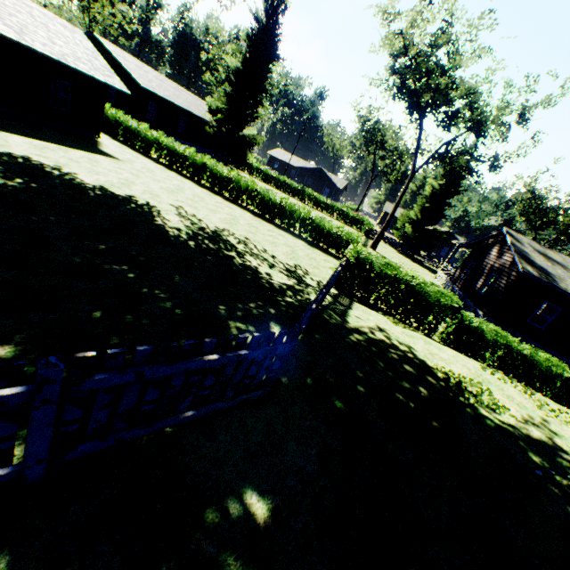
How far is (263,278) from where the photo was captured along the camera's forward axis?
952 cm

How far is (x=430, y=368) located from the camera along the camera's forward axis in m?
6.86

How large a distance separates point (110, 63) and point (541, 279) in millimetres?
38673

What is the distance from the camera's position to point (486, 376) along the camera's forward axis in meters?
7.97

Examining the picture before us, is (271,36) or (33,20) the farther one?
(271,36)

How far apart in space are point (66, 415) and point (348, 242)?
749 inches

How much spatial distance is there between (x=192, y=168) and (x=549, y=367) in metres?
23.5

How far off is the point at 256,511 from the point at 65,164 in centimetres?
1532

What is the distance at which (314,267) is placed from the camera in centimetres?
1510

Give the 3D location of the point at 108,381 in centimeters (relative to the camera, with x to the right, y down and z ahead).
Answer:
(-132, 72, 212)

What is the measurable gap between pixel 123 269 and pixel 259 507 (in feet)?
18.4

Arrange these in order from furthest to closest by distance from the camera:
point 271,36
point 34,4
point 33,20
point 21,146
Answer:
point 271,36 → point 34,4 → point 33,20 → point 21,146

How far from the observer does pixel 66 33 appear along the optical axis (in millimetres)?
17891

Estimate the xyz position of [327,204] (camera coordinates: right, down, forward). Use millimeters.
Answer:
(6508, -12400, 43844)

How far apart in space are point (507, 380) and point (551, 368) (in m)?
4.76

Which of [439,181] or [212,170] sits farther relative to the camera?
[439,181]

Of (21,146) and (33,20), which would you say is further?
(33,20)

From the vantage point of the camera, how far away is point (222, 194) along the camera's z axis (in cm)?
2166

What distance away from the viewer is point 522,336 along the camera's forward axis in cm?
1795

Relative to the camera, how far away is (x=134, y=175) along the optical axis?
615 inches

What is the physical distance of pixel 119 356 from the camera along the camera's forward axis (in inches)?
83.1

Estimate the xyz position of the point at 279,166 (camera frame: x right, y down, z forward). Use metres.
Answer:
(-1.51, -30.92, 74.12)

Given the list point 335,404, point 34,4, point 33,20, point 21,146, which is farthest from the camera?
point 34,4
